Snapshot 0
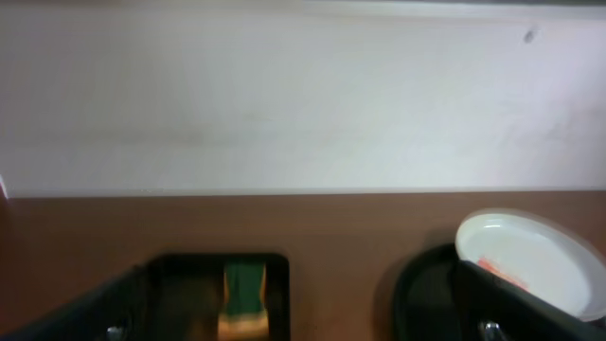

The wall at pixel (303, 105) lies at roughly 24.0 in from the camera.
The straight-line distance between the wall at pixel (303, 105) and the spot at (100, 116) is 15.5 in.
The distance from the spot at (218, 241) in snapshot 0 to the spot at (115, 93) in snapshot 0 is 13.6 in.
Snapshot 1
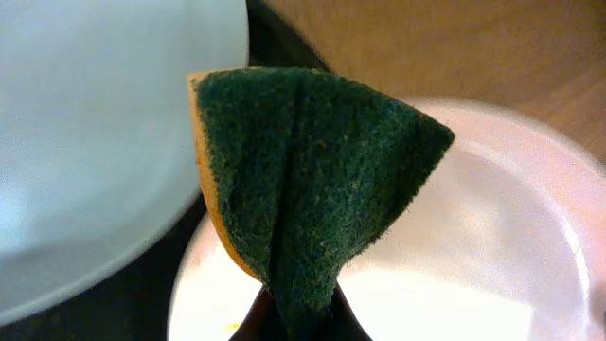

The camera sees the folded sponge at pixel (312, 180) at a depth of 2.3 in.
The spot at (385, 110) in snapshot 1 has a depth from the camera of 2.4 in.
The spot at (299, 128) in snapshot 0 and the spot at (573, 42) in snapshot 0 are 22.2 in apart.
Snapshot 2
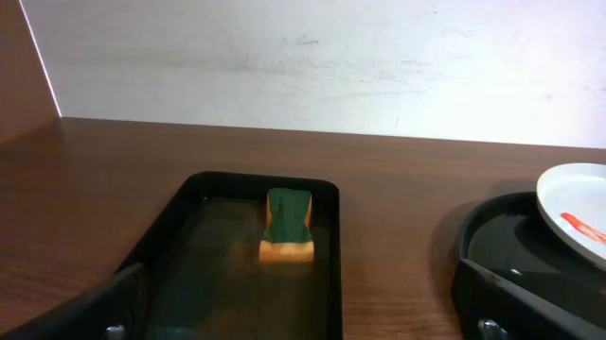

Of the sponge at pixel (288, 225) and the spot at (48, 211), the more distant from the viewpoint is the spot at (48, 211).
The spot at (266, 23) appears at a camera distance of 21.1 in.
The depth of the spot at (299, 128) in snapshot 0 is 24.7 in.
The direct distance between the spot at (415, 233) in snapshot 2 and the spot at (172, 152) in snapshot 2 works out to 16.0 in.
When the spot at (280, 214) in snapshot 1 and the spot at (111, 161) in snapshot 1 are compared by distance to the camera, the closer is the spot at (280, 214) in snapshot 1.
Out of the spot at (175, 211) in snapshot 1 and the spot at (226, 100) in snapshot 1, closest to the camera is the spot at (226, 100) in snapshot 1.
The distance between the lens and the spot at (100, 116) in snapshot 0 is 23.2 in.
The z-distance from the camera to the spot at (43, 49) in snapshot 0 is 21.1 in.
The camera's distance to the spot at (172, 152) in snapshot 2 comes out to 20.7 in.
